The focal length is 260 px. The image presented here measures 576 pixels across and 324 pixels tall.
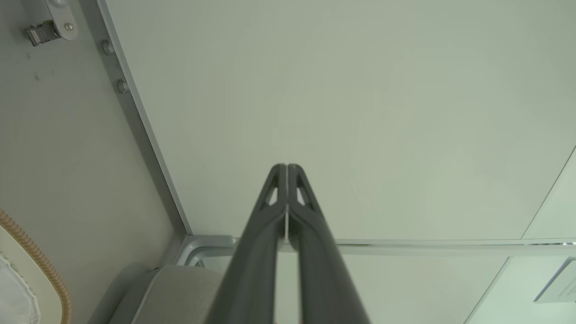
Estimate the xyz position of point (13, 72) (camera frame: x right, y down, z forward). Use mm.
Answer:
(-484, -158, 409)

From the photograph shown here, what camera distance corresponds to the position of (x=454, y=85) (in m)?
0.568

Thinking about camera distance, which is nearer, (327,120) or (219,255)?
(327,120)

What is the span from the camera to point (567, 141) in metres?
0.596

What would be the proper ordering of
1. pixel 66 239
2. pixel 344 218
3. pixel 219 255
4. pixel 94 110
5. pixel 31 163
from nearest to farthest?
1. pixel 31 163
2. pixel 66 239
3. pixel 94 110
4. pixel 344 218
5. pixel 219 255

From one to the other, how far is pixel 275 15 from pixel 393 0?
235 millimetres

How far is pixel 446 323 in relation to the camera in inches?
42.60

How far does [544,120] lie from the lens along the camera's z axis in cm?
58.8

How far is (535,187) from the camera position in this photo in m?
0.699

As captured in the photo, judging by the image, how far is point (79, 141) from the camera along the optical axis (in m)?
0.549

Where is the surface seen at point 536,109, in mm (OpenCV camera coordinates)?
(567, -120, 577)

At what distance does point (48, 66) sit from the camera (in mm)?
474

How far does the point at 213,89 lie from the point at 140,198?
419mm

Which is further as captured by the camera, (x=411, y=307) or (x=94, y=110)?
(x=411, y=307)

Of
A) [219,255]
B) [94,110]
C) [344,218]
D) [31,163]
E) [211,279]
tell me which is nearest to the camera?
[31,163]

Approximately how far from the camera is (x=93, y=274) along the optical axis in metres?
0.581

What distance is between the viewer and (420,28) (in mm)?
515

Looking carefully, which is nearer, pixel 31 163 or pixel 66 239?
pixel 31 163

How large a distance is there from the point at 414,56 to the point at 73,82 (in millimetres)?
745

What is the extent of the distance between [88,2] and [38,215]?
487 millimetres

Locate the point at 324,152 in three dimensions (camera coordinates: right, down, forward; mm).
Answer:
(100, -28, 703)

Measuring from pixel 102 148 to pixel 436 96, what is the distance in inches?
31.86

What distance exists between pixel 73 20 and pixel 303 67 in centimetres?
46.0
